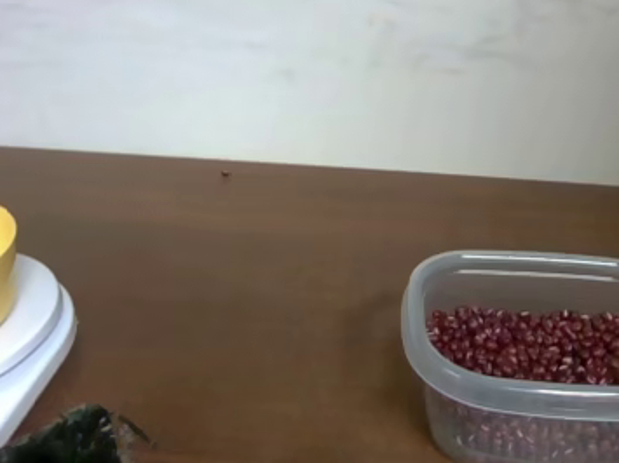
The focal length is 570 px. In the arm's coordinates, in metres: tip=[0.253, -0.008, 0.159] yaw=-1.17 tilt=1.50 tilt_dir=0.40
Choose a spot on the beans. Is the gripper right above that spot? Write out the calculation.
Beans: pixel (548, 343)
Spot straight below the gripper: below the image
Offset right in the image ~ 0.094 m
Offset up in the image ~ 0.185 m
Image right, in the arm's axes = (cos(yaw), sin(yaw)) = (cos(-1.17), sin(-1.17)) = (0.390, -0.921)
Image up, in the arm's axes = (-sin(yaw), cos(yaw)) = (0.921, 0.390)
Move = offset right * image right + offset up * image up = 0.094 * (0.390, -0.921) + 0.185 * (0.921, 0.390) = (0.207, -0.014) m
Goal = tip + move = (0.253, -0.008) + (0.207, -0.014) = (0.460, -0.022) m
Length of the move = sqrt(0.207**2 + (-0.014)**2) = 0.207 m
Lined up (within 0.02 m)? 0.207 >= 0.02, so no
